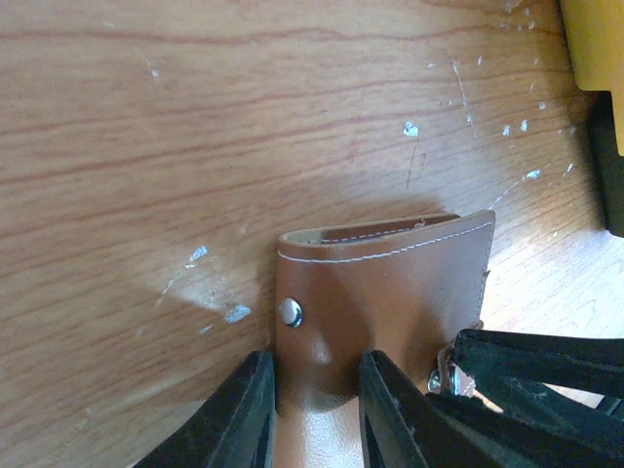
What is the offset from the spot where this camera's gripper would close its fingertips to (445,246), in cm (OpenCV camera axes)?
(3.6, -3.2, 0.8)

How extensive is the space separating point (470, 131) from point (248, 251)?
8.5 cm

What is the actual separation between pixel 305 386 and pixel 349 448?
0.027 metres

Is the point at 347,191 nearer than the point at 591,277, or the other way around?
the point at 347,191

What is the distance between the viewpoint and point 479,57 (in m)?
0.117

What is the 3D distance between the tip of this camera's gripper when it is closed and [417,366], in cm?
3.5

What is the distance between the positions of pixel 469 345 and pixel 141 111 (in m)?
0.104

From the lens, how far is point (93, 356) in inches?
2.82

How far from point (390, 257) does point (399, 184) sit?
0.030m

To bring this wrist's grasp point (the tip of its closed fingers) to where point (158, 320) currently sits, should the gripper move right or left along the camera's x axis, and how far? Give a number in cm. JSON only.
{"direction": "left", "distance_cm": 3.2}

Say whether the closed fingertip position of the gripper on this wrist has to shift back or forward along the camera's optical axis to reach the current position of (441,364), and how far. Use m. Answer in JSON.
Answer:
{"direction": "forward", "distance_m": 0.020}

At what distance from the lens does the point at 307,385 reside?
3.43 inches

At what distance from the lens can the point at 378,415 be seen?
0.075 m

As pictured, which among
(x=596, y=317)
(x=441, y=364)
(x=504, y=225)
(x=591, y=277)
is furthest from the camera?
(x=596, y=317)

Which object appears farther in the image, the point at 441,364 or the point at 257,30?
the point at 441,364

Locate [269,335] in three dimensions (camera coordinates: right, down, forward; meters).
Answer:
(-0.010, 0.025, 0.096)

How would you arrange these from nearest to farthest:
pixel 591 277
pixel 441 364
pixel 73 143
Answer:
pixel 73 143 → pixel 441 364 → pixel 591 277

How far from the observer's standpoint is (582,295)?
23.9 cm

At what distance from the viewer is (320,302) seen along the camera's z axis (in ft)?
0.267

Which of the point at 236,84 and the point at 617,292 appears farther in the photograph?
the point at 617,292

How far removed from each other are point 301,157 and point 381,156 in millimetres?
26

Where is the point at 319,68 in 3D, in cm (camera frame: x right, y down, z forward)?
(0.2, -3.7, 8.5)

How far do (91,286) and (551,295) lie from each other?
221 millimetres

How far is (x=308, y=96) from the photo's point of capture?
0.085 meters

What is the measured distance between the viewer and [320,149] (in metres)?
0.091

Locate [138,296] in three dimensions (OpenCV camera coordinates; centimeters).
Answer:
(-3.3, 1.2, 7.4)

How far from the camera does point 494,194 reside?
14.3cm
